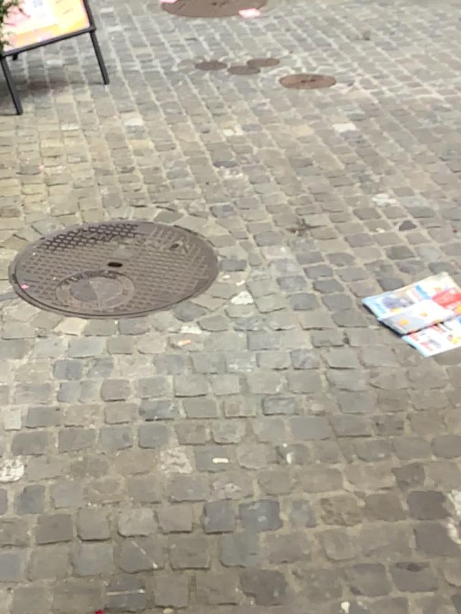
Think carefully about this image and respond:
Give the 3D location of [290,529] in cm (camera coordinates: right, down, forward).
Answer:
(14, 51, 236)

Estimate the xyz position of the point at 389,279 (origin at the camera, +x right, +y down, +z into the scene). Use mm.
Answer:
(519, -90, 3312)

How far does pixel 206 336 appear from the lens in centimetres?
302

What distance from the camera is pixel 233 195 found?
3.90 m

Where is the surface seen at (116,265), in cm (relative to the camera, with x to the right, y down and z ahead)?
(-39, -14, 340)

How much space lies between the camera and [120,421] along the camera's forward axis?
267cm

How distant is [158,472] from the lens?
2506 mm

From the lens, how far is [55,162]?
13.8ft

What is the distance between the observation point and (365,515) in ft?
7.87

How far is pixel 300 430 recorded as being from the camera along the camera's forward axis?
2.65m

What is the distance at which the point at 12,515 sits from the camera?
237 centimetres

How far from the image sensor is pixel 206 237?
3592 mm
